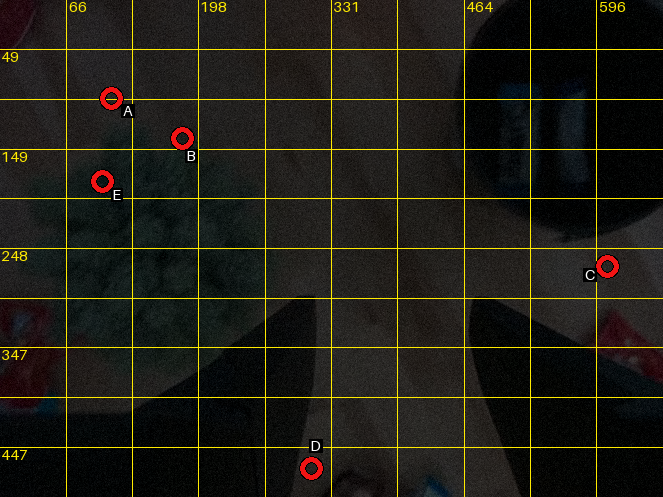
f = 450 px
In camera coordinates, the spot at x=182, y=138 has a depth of 37.9 cm.
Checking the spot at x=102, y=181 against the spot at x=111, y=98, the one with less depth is the spot at x=102, y=181.
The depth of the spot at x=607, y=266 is 36.0 cm.
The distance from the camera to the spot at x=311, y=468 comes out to 37.8 cm.
